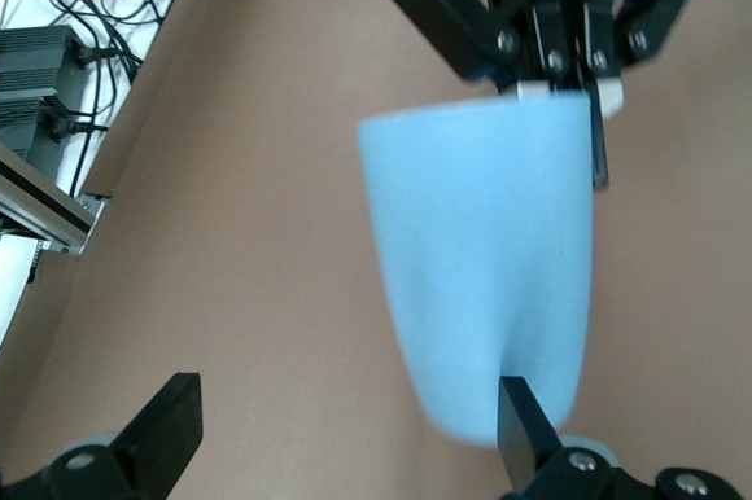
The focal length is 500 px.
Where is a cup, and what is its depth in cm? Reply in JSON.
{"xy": [479, 185], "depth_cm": 13.7}
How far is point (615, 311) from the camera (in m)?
0.549
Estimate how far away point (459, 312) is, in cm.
14.9
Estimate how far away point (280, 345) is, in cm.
53.2
